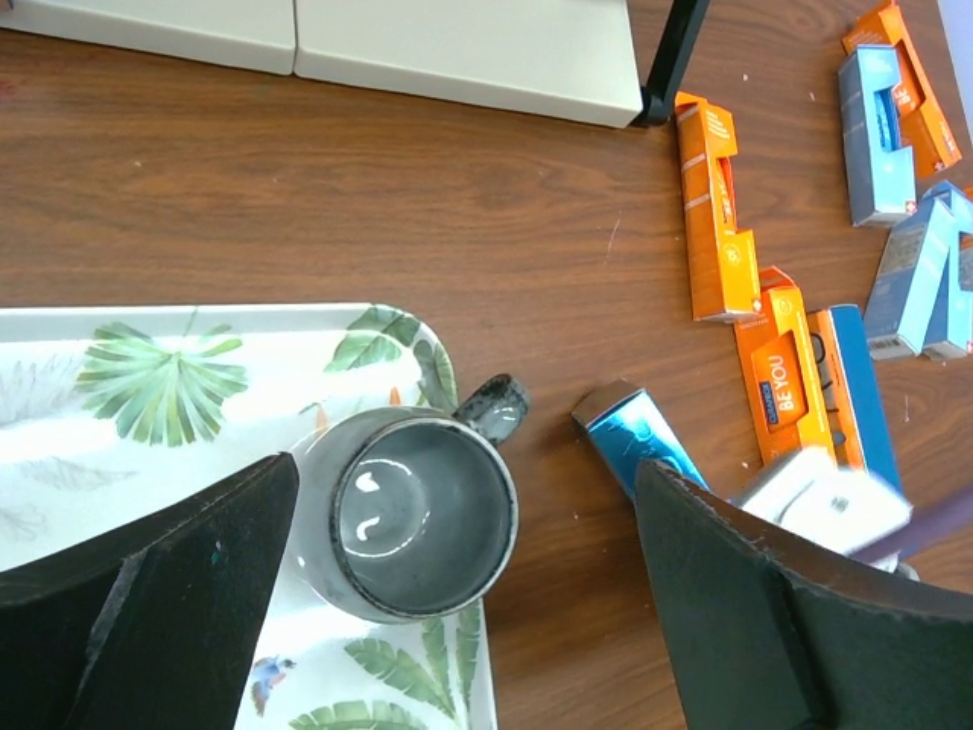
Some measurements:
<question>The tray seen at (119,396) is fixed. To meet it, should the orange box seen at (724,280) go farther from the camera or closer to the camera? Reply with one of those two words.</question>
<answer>closer</answer>
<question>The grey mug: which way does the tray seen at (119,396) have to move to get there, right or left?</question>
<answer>right</answer>
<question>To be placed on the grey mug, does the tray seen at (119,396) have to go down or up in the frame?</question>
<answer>down</answer>
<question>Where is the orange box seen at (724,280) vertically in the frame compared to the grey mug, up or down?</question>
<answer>up</answer>
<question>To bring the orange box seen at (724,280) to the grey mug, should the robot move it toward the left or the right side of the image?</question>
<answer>left</answer>
